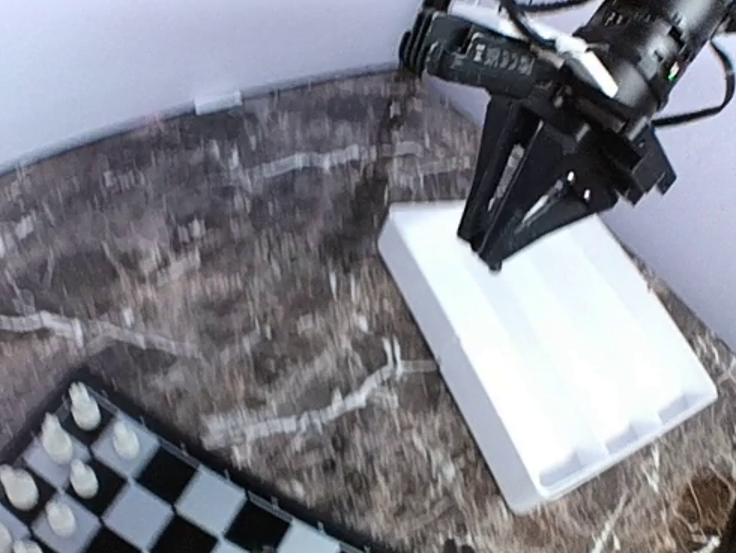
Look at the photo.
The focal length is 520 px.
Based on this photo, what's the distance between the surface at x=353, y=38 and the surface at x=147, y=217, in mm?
About 439 mm
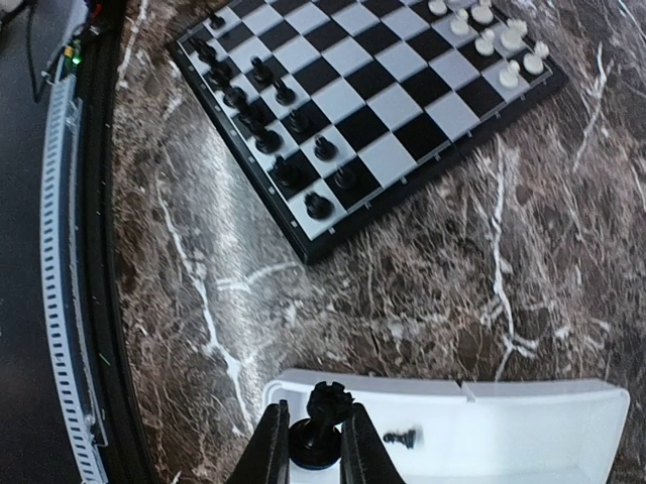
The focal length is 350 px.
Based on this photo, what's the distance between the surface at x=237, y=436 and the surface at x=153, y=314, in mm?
About 130 mm
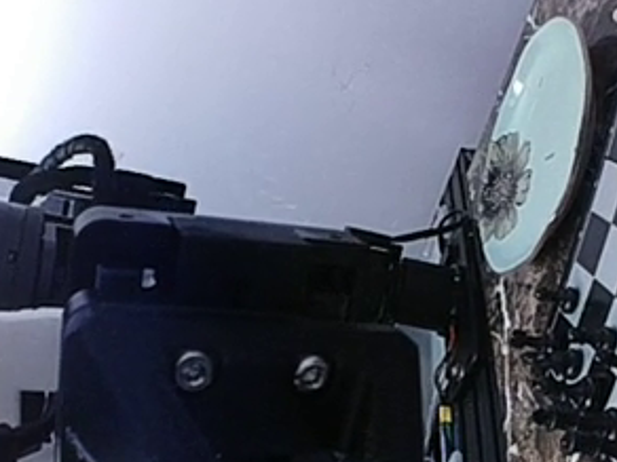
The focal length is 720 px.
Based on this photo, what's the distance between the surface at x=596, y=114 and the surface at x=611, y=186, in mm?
About 96 mm
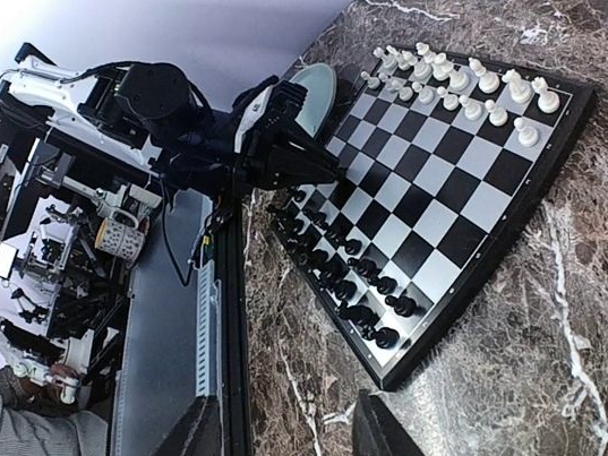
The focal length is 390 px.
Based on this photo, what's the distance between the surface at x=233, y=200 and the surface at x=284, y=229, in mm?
About 210 mm
